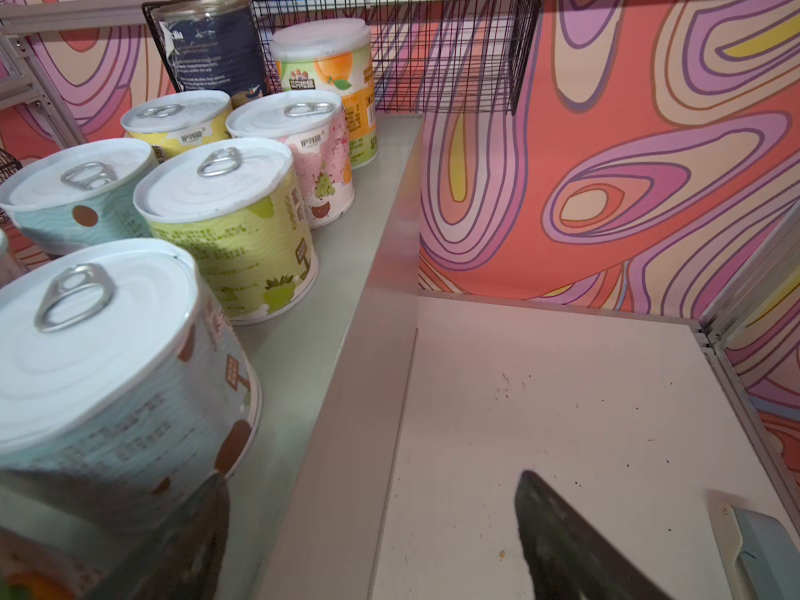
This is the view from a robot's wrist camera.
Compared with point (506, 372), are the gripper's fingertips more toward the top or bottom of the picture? The gripper's fingertips are nearer the bottom of the picture than point (506, 372).
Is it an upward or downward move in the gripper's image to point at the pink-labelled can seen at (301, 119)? Go up.
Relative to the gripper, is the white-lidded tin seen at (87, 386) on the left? Yes.
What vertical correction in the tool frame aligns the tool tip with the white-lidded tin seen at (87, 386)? Move 0.030 m up.
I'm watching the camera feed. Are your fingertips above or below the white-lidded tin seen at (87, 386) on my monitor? The fingertips appear below the white-lidded tin seen at (87, 386) in the shot.
